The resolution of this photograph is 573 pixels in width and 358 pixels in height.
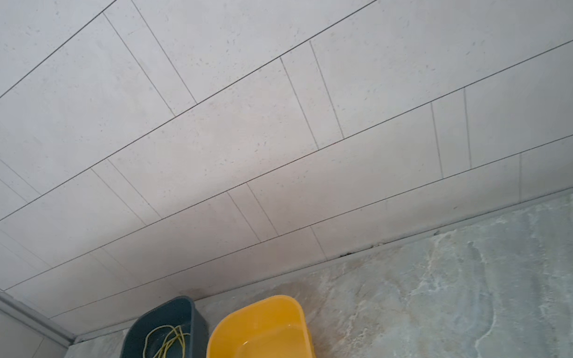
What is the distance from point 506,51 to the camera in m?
0.409

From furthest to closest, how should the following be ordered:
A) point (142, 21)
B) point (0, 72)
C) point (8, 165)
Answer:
point (8, 165), point (0, 72), point (142, 21)

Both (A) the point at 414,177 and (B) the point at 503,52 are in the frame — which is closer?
(B) the point at 503,52

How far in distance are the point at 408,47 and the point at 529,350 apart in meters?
0.349

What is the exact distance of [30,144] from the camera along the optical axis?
46.3 centimetres

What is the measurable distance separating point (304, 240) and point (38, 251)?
53.9 centimetres

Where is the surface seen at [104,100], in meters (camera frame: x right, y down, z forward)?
(-0.250, -0.097, 0.433)

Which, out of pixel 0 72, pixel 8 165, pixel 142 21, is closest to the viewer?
pixel 142 21

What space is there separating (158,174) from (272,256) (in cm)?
25.1

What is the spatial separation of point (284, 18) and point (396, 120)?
190 mm

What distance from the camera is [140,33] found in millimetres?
390

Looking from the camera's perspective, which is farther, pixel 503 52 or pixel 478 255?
pixel 478 255

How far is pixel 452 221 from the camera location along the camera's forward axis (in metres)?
0.545

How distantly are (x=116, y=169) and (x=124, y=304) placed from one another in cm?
36.5

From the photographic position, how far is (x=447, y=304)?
424 millimetres

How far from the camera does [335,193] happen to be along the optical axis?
20.43 inches

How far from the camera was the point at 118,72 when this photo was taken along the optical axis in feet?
1.355

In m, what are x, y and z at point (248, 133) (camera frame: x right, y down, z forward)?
(-0.057, -0.057, 0.461)

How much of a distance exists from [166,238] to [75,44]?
316 mm

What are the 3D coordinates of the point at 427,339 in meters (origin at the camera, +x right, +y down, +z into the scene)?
(0.182, 0.197, 0.398)

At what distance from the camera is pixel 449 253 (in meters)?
0.481

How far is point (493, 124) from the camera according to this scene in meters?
0.457

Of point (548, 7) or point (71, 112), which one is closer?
point (548, 7)
